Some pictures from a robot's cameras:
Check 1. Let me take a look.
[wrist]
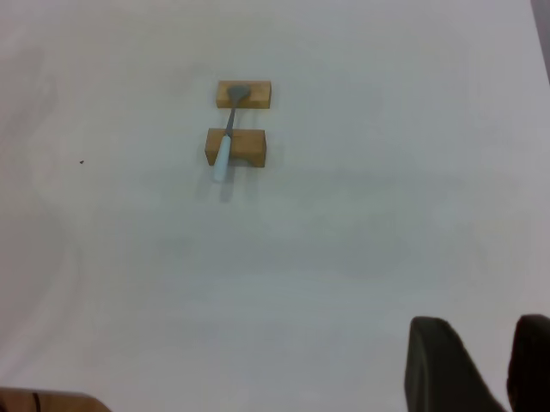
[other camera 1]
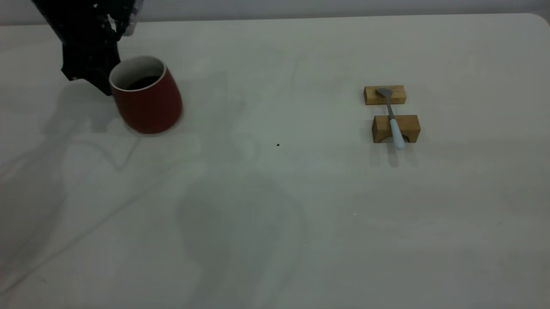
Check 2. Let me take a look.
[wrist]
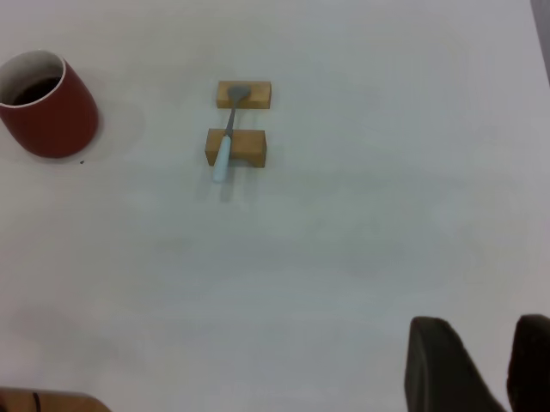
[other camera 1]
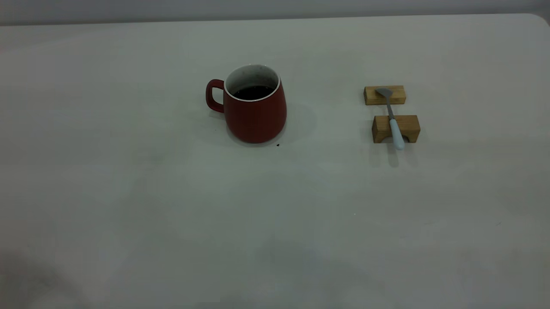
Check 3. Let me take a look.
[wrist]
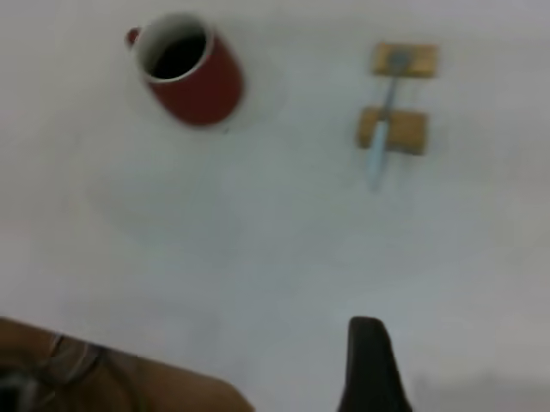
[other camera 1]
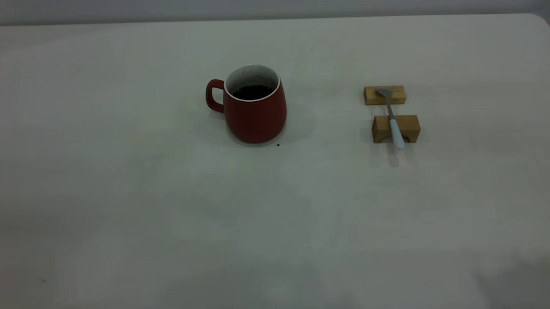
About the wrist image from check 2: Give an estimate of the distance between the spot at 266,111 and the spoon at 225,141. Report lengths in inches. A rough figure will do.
3
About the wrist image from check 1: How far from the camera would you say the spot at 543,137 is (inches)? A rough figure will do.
22
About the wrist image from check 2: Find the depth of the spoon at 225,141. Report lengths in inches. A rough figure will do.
21
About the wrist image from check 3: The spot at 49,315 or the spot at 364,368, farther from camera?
spot at 49,315
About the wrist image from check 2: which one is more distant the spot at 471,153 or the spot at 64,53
spot at 64,53
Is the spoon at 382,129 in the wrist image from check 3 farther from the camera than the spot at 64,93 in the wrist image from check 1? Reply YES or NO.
NO
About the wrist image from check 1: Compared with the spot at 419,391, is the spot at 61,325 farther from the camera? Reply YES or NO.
YES
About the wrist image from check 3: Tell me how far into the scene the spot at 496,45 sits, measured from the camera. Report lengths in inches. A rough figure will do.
20
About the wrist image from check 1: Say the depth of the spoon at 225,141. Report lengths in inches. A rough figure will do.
21
